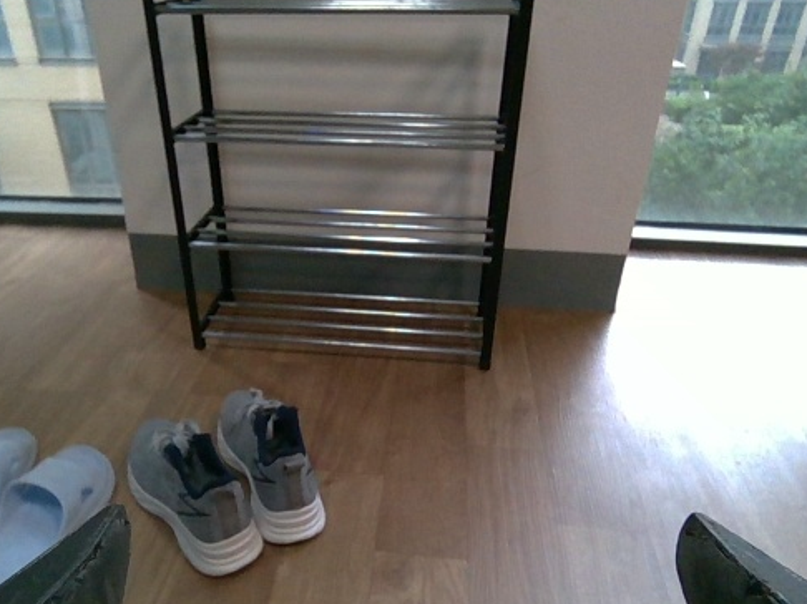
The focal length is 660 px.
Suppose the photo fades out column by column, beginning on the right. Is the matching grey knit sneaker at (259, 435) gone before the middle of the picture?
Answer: no
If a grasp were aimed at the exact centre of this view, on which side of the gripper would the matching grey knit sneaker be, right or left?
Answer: left
